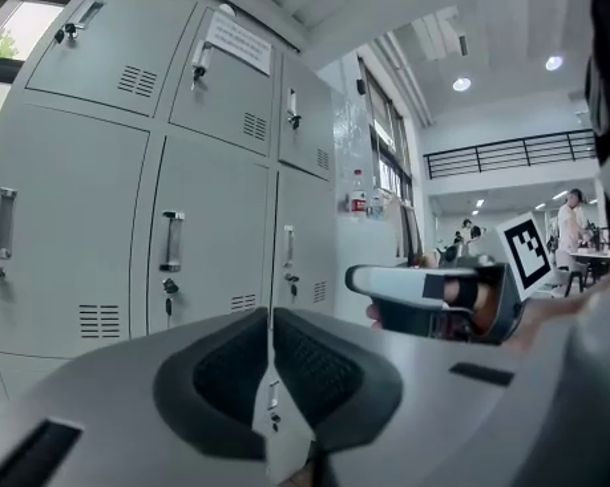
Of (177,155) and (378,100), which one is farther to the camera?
(378,100)

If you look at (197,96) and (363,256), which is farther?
(363,256)

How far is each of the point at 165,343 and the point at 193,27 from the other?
2.126ft

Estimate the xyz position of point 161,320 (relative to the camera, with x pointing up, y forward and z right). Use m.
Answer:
(-0.154, 0.309, -0.255)

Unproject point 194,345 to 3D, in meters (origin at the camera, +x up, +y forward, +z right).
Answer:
(-0.041, 0.068, -0.041)

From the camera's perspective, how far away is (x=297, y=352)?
95mm

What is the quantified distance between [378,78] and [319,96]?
15.552 feet

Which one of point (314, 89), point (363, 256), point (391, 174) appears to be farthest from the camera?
point (391, 174)

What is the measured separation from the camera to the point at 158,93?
258mm

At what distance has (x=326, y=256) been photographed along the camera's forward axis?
27.21 inches

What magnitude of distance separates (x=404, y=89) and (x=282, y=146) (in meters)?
5.94

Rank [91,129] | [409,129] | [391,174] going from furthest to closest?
[409,129], [391,174], [91,129]

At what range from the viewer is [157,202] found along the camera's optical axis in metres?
0.29

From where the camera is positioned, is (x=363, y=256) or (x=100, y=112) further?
(x=363, y=256)

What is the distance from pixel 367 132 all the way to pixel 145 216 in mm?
1205

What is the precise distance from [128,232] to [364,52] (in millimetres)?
4988

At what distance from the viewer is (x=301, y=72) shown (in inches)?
22.70

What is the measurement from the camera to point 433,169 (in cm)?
538.0

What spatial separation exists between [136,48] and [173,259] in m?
0.46

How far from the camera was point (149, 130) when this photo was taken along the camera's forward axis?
261 mm

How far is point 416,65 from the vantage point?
3.55 m

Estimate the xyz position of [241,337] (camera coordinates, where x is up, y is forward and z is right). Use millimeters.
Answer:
(-44, 86, -27)

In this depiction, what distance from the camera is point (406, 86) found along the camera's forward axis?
4123 mm
